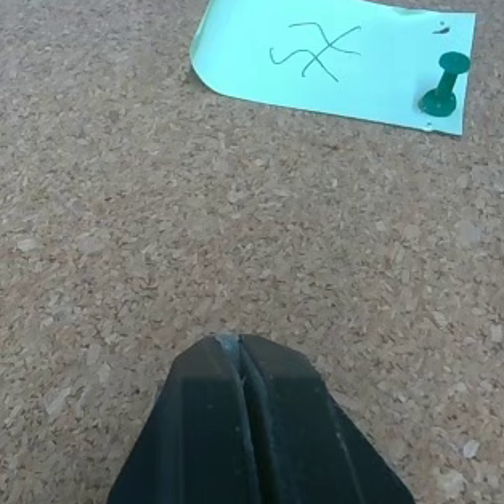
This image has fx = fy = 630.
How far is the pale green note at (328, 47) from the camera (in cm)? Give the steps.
Actual size ≈ 7.3 cm
Edges: (208, 6), (465, 94)
Size in pixels = √((465 − 208)² + (94 − 6)²) = 272 px
Distance from the camera = focal length × actual size / size in pixels = 630 × 7.3 / 272 = 16.9 cm
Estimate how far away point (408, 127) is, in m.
0.14
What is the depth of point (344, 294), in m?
0.12
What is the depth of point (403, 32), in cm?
16.9
